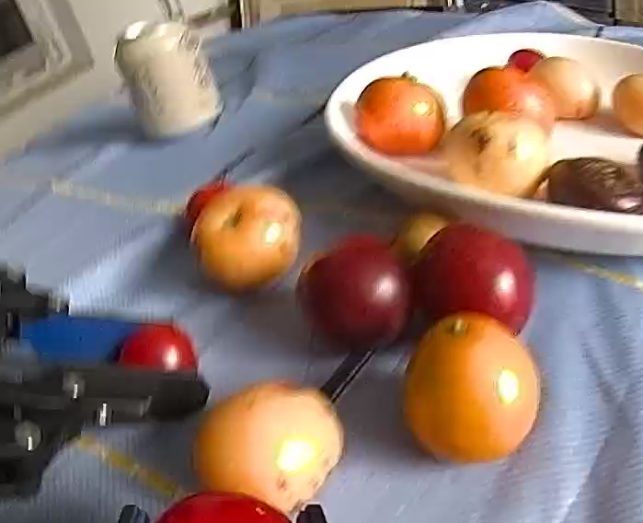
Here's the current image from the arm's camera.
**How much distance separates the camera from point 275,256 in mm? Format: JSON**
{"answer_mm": 221}

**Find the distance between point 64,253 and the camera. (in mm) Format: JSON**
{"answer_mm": 310}

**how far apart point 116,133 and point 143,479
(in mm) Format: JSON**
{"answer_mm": 387}

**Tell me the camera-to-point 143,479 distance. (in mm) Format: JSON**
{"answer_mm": 164}

